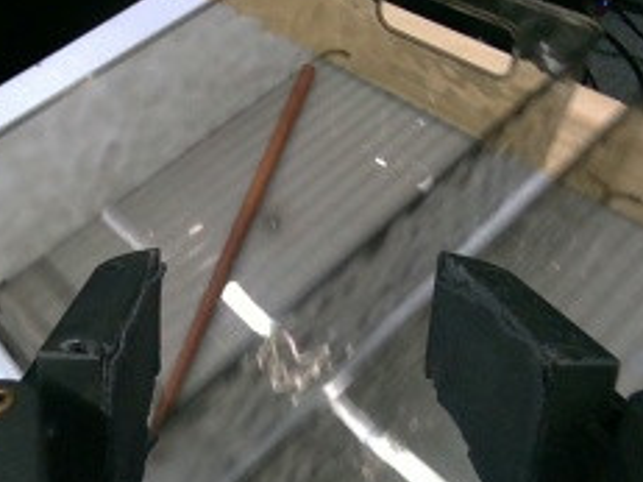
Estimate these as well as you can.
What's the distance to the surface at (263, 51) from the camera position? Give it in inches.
13.5 inches
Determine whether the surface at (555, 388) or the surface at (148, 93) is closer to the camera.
the surface at (555, 388)
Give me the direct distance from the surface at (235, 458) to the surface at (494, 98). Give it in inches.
8.8 inches
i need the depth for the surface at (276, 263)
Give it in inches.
11.4 inches
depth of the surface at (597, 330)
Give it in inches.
10.5 inches
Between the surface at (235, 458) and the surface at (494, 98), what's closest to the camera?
the surface at (235, 458)
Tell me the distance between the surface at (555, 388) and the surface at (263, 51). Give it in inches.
11.9 inches
